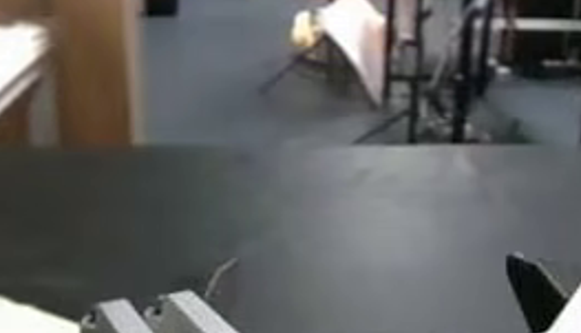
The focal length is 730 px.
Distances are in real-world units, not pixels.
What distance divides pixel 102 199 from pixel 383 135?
2378 millimetres

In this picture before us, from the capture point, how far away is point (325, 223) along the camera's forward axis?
20.97 inches

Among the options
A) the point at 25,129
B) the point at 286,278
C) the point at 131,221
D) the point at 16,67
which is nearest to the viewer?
the point at 286,278

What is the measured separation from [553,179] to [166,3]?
4.855m

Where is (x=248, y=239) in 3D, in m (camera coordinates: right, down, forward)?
(-0.028, 0.049, 0.512)

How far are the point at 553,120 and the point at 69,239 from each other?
3023mm

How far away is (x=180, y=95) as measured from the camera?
11.437 ft

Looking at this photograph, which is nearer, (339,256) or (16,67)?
(339,256)

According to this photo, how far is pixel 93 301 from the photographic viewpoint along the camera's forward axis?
44.3 centimetres

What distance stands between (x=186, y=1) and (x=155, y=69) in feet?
6.501

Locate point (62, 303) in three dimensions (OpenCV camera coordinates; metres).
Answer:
(-0.131, 0.078, 0.440)

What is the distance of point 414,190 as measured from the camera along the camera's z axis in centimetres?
58.6

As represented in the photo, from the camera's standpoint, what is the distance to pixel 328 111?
3.309m

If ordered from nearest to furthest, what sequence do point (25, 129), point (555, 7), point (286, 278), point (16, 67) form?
point (286, 278) → point (16, 67) → point (25, 129) → point (555, 7)

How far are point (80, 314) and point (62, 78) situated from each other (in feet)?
2.920

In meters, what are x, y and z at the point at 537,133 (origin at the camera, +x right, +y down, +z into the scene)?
(1.065, -0.142, 3.047)

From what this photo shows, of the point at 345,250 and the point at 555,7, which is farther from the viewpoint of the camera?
the point at 555,7

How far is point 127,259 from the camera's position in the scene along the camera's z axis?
19.19 inches

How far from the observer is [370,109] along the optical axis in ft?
10.882

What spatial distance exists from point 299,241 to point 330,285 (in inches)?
2.34

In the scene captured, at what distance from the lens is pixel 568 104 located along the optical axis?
11.205 ft

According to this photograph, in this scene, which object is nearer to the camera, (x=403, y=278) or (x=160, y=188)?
(x=403, y=278)

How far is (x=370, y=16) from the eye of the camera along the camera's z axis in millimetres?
3494
